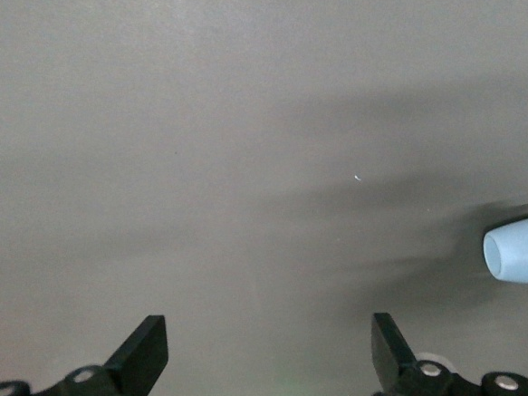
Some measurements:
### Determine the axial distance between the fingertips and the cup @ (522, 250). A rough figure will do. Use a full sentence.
In the pointing direction, the distance still to close between the jaws and the cup @ (522, 250) is 0.19 m.

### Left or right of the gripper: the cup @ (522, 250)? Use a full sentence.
With respect to the fingers, the cup @ (522, 250) is located on the right.

